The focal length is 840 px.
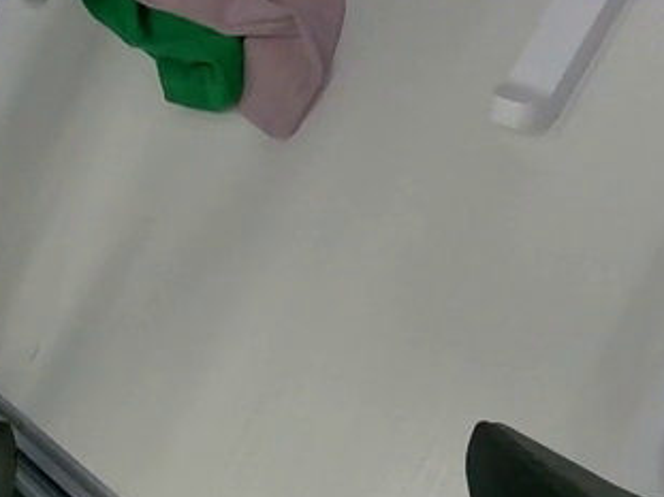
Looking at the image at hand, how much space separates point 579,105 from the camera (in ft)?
1.54

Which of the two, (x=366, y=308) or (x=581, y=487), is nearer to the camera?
(x=581, y=487)

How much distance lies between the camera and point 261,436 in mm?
498

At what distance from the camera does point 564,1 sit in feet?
1.56

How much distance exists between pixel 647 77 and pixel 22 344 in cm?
46.8

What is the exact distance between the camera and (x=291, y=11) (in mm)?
560

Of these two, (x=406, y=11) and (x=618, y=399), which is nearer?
(x=618, y=399)

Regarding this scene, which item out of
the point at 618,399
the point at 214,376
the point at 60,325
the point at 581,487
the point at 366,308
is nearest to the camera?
the point at 581,487

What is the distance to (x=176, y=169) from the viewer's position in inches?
23.82

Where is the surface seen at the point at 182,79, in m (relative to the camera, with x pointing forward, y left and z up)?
(0.604, 0.108, 0.120)

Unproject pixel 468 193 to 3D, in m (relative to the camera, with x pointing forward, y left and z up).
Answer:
(0.485, -0.076, 0.030)

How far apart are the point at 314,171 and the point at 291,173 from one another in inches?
0.71

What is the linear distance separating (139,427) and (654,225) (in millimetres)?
335

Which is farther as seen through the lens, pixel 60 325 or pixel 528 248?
pixel 60 325

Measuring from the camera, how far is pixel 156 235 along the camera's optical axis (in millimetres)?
594

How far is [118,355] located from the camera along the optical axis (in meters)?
0.57

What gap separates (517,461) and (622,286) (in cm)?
32.7

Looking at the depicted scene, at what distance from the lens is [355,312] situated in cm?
49.5

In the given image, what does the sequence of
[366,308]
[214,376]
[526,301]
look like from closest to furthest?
[526,301] < [366,308] < [214,376]

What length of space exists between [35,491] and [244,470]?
0.18 meters

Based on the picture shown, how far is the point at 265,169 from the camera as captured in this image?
0.56 meters

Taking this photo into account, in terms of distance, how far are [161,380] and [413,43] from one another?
270mm

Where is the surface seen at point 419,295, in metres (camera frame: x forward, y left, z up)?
(0.479, -0.048, -0.027)
